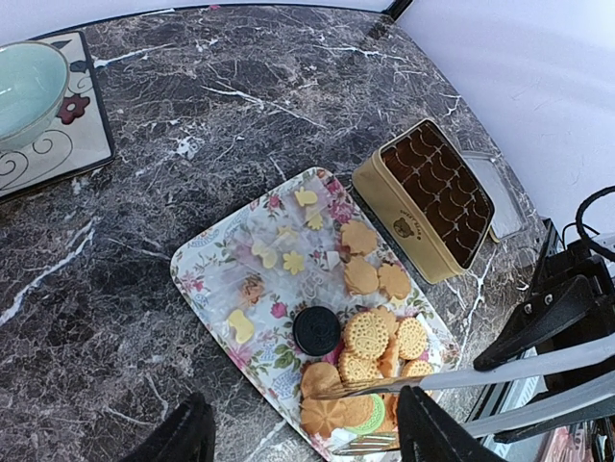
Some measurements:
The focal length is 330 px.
- Where along the depth axis is the spot at pixel (370,342), counting from the camera, in meters? Answer in JSON.
- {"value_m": 0.295}
- Who is nearer to the camera, the spot at pixel (314,277) or the spot at pixel (229,300)? Answer in JSON.
- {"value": "spot at pixel (229,300)"}
- Can you tell how much farther the camera is from the spot at pixel (391,228) than from the spot at pixel (304,223), in meters? Answer in JSON.
- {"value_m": 0.053}
- At what distance from the camera does the spot at pixel (222,239) appear, in meters? Answer in JSON.
- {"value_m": 0.294}
- I need the actual distance from the spot at pixel (229,300) to the spot at pixel (370,342), not the on-screen one. Give it in meters. Answer in JSON.
- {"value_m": 0.136}
- What's the camera depth reading for the spot at pixel (322,441), in meters? Answer in JSON.
- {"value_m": 0.260}
- How far do you reckon the spot at pixel (304,223) is from the spot at pixel (322,441), in meters? Answer in JSON.
- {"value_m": 0.215}
